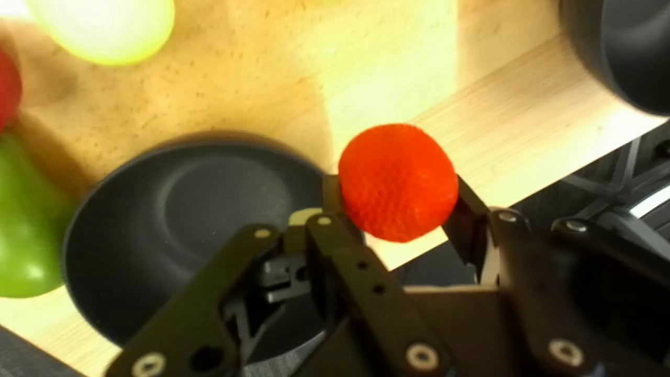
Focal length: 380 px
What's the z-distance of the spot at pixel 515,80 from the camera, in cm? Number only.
27.6
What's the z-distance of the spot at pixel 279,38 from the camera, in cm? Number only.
23.0
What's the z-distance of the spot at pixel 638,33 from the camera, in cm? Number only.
26.9
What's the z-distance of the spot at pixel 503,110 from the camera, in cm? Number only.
28.6
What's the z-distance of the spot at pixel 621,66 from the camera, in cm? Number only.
26.7
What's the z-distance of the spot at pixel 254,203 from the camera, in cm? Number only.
27.5
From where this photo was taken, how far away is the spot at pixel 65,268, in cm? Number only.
18.1
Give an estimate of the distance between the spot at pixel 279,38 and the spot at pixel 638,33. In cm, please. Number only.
24.9
